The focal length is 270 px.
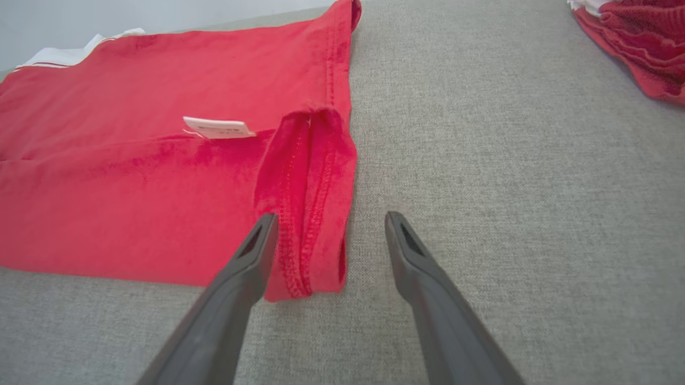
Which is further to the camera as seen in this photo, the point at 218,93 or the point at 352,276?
the point at 218,93

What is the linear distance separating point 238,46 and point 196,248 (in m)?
0.20

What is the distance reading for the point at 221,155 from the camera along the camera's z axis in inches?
6.46

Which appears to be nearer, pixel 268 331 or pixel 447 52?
pixel 268 331

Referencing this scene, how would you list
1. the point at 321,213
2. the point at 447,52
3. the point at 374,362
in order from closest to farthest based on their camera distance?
1. the point at 374,362
2. the point at 321,213
3. the point at 447,52

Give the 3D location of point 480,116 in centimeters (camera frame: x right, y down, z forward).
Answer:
(8.1, -4.4, 16.1)

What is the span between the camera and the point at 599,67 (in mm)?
181

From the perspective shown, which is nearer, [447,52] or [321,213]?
[321,213]

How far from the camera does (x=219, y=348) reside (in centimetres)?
5.9

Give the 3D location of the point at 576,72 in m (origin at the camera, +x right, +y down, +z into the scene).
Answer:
(0.154, -0.079, 0.179)

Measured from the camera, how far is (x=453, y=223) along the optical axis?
12.3cm

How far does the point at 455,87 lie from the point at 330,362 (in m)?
0.17

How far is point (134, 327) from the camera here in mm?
113

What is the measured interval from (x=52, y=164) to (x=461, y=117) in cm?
26.9

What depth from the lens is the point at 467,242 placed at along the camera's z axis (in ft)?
0.39

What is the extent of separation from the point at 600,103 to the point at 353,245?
0.17 m

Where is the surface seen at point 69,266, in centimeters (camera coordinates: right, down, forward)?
(-15.2, 4.1, 14.1)

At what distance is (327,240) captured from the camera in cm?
12.2

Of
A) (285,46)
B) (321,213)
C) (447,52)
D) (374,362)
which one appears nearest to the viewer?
(374,362)

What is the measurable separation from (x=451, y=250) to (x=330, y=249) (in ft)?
0.17

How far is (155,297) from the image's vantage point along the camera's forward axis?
0.12m

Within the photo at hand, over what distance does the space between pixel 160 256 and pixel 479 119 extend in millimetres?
192

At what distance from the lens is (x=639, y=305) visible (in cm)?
9.7
